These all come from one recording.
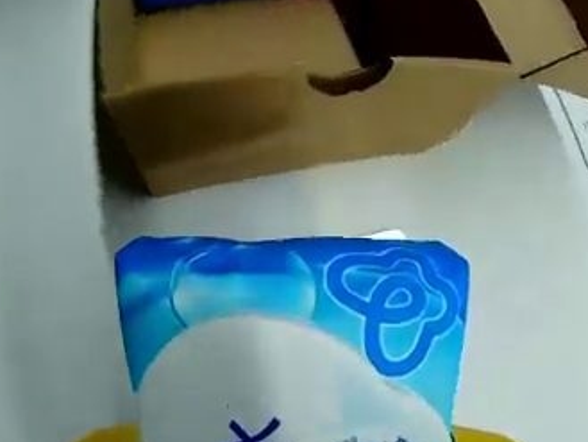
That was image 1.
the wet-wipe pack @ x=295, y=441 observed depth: 66 mm.
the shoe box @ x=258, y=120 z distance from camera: 130 mm.
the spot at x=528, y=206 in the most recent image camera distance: 221 mm.
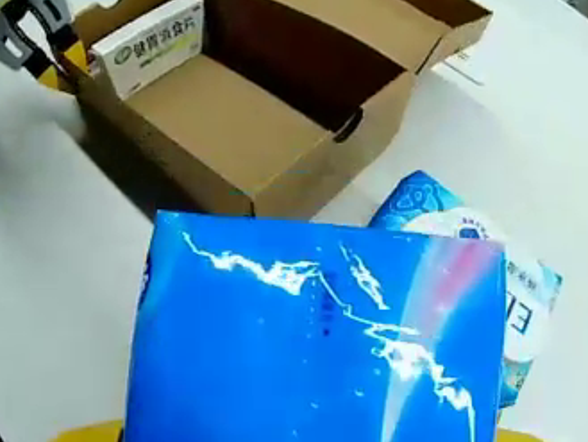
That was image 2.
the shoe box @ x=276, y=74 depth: 337 mm.
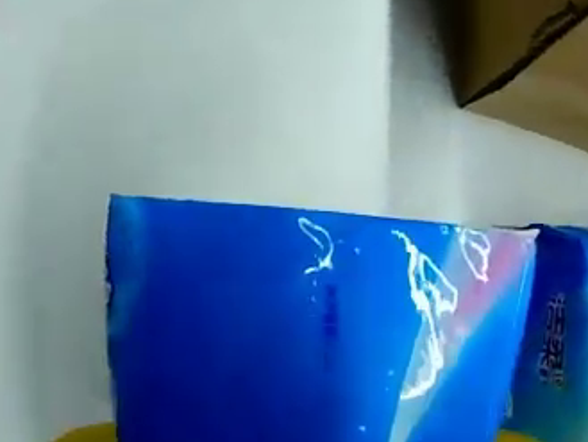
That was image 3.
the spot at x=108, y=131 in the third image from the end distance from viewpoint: 189 mm.
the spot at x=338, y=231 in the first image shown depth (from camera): 194 mm.
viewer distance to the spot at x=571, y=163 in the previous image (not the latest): 340 mm.
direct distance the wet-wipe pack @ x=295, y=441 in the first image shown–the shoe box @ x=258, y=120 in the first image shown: 103 mm.
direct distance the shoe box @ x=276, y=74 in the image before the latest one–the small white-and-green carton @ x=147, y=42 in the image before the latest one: 129 mm.
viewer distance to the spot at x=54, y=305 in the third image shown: 125 mm.
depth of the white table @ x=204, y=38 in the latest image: 135 mm.
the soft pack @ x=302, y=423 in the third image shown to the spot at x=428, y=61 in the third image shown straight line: 137 mm.
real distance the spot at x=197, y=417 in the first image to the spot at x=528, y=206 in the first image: 242 mm.
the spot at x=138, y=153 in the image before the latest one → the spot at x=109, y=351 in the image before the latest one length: 173 mm.
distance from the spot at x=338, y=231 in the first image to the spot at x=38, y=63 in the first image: 223 mm.
